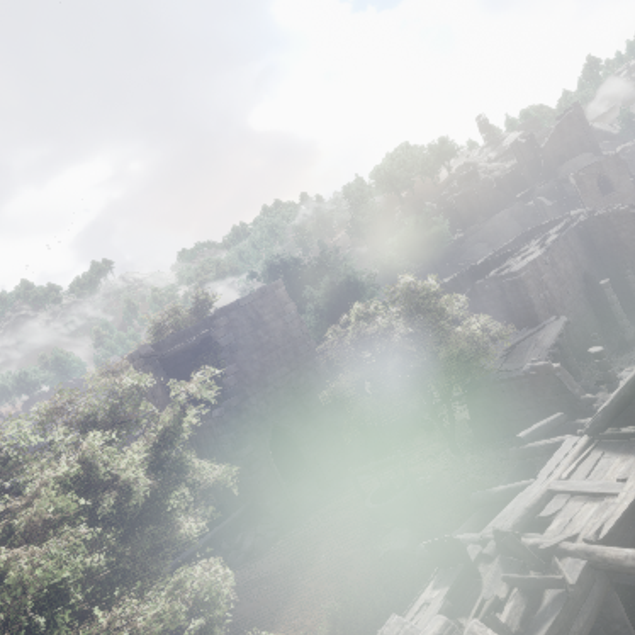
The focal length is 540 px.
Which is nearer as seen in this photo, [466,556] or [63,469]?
[466,556]

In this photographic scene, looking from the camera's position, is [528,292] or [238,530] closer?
[238,530]

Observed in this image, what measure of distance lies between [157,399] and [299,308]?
2717cm

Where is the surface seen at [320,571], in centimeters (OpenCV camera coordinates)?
(19, 815, 1797)

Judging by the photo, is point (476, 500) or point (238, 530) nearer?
point (476, 500)

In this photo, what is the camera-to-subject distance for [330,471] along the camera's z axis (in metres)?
26.1

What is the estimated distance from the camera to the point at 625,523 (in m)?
10.2

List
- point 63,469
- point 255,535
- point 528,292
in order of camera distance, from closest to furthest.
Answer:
1. point 63,469
2. point 255,535
3. point 528,292

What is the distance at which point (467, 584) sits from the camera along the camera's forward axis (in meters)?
10.7

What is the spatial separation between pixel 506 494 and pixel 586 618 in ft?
15.8

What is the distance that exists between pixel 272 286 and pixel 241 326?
269 cm

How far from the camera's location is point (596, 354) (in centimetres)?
1996

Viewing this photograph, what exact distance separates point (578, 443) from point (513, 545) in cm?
483

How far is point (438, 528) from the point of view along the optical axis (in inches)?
692

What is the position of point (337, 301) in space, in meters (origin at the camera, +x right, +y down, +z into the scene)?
(1.67, -1.24, 41.26)

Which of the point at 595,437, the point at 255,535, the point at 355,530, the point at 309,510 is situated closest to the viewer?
the point at 595,437

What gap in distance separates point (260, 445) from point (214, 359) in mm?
6374

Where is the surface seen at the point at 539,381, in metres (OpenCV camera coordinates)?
(8.16, 2.35, 19.12)

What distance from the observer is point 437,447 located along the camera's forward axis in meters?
24.6

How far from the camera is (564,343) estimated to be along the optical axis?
81.5 ft

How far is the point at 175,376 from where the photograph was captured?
95.2 ft

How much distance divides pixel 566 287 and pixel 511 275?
5310mm

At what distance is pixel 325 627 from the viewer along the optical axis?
1489 cm
